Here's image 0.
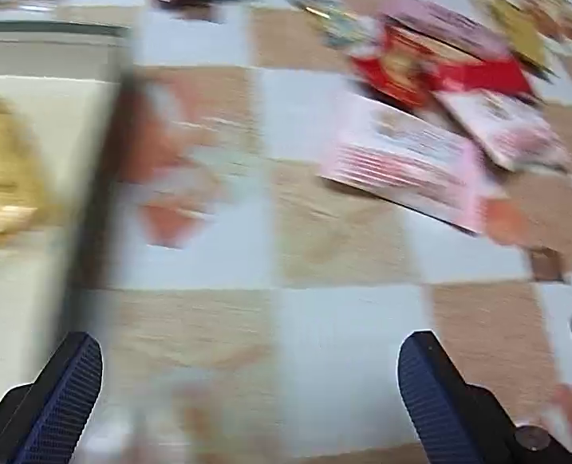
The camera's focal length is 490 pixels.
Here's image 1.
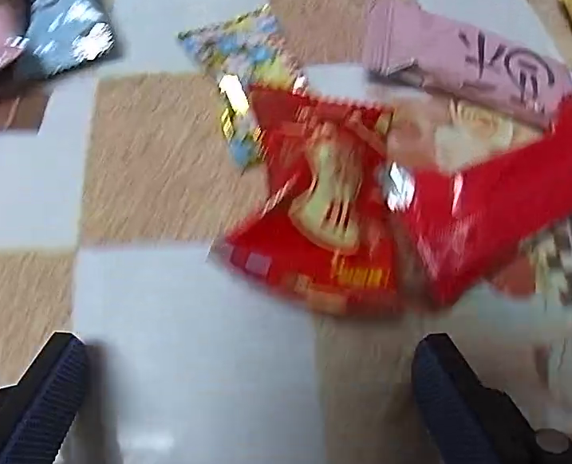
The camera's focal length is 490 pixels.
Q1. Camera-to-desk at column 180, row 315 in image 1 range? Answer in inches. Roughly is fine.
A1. 5in.

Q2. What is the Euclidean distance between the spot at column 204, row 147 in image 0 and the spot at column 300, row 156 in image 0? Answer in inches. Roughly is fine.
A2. 2in.

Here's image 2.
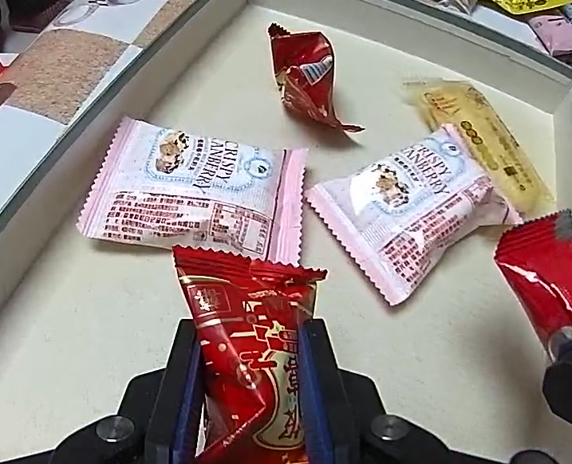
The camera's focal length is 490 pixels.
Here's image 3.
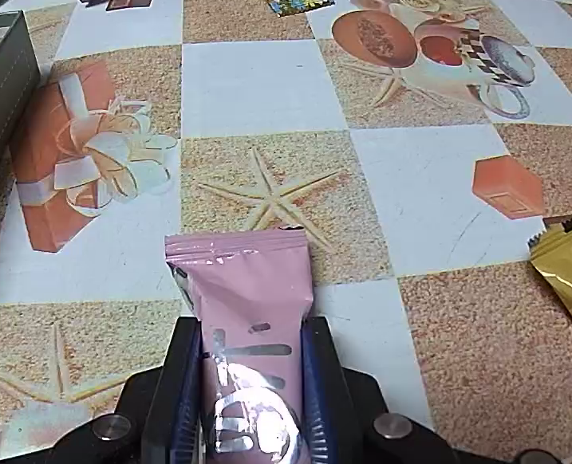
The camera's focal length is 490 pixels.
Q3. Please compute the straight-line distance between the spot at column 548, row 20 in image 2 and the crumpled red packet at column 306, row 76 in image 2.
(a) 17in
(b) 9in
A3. b

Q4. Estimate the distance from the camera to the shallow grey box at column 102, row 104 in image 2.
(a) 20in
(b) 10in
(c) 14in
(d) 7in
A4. d

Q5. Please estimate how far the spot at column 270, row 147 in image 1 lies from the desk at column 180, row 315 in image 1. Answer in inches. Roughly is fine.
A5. 2in.

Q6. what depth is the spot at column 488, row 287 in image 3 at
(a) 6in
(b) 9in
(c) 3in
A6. a

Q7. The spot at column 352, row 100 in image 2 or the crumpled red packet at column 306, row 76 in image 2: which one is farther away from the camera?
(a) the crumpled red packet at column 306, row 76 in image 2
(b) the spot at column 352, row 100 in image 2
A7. b

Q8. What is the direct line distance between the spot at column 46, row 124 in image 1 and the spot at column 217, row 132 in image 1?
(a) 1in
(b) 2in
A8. b

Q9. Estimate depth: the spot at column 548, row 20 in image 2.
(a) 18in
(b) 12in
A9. b

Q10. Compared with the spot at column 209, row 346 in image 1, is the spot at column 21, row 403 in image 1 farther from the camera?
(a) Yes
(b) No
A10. b

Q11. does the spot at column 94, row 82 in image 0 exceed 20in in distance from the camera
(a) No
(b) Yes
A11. a

